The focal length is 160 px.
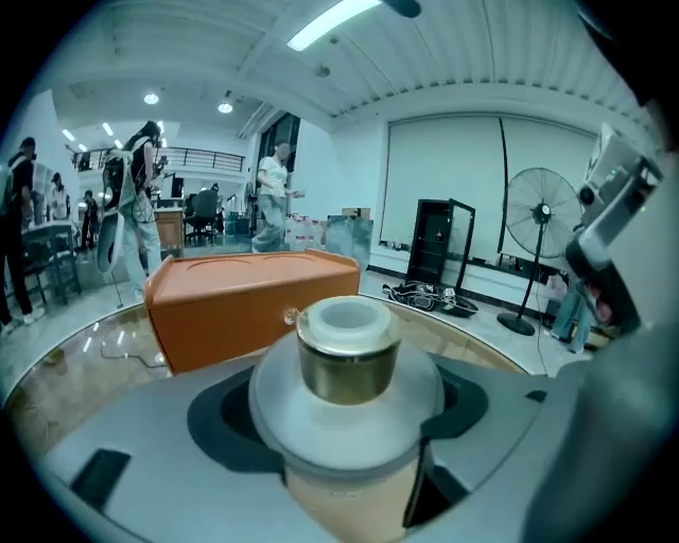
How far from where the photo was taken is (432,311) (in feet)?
4.22

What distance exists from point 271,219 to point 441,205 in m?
1.84

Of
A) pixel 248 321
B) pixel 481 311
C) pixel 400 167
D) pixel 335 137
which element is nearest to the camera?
pixel 248 321

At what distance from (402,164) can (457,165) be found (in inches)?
32.43

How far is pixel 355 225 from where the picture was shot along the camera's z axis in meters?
2.08

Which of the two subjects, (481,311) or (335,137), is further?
(335,137)

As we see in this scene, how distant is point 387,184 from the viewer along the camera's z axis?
236.2cm

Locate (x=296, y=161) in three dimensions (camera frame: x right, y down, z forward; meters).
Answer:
(-1.148, -2.749, 3.451)

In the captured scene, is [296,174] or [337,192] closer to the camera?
[337,192]

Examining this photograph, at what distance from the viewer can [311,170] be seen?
3168 mm

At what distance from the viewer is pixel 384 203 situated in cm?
245.6

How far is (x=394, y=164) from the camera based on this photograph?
223.1cm

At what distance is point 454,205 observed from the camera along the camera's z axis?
138.3 cm

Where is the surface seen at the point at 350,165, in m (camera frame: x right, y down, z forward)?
(0.140, -1.887, 2.544)

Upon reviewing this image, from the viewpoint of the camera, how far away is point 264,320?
0.14 metres

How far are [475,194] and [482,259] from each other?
85.5cm

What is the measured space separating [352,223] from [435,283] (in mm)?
1259
